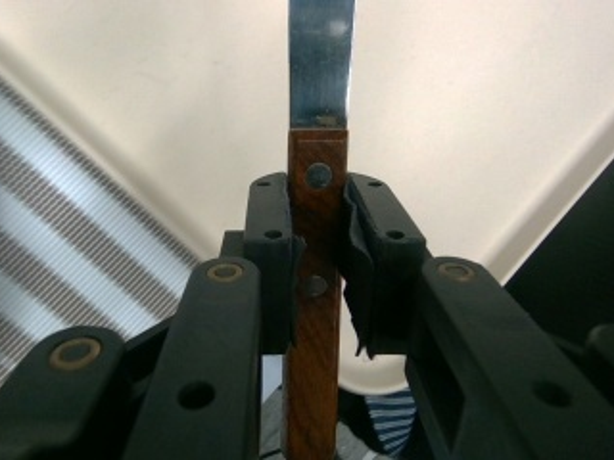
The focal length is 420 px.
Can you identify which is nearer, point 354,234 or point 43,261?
point 354,234

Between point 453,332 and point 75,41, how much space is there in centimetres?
14.7

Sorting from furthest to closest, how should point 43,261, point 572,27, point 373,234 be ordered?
1. point 572,27
2. point 43,261
3. point 373,234

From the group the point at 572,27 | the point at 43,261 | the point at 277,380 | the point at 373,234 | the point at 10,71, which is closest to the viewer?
the point at 373,234

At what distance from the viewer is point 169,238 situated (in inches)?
6.20

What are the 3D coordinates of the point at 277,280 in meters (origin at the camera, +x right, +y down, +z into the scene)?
(-0.006, 0.010, 0.082)

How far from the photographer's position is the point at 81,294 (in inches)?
5.87

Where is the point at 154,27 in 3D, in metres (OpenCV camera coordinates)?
(-0.054, -0.072, 0.144)

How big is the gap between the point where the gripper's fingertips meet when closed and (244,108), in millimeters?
72

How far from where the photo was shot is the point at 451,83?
0.185m

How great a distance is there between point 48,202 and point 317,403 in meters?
0.114

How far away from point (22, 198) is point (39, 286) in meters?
0.032

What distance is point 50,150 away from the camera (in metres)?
0.141

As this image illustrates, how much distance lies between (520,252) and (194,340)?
18.1 cm

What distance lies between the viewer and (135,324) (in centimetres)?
15.6

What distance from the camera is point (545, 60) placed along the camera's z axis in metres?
0.200

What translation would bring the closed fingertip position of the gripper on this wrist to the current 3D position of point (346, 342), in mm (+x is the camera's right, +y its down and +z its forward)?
(13, 46, 69)

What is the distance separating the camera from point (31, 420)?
47 mm

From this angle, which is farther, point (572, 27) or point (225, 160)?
point (572, 27)

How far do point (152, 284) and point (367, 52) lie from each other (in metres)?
0.126

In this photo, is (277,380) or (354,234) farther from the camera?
(277,380)

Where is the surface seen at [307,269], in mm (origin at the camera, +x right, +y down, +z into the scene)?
(0, 10, 102)

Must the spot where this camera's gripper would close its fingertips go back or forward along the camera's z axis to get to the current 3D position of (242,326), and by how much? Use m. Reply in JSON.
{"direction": "back", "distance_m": 0.049}

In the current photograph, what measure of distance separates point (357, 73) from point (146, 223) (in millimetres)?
103

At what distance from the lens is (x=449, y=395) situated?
0.074 meters

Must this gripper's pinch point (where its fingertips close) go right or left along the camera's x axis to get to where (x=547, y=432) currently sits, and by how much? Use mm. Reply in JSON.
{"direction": "right", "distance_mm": 24}

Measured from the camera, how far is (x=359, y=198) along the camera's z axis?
0.099 m
